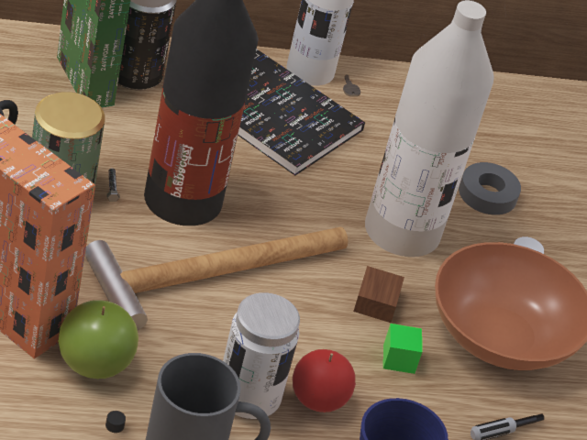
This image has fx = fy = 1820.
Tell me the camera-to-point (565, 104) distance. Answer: 7.5 ft
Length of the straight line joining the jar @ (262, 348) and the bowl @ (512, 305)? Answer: 1.2 ft
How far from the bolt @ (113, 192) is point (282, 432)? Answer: 1.2 ft
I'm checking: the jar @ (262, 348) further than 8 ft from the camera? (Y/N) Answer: N
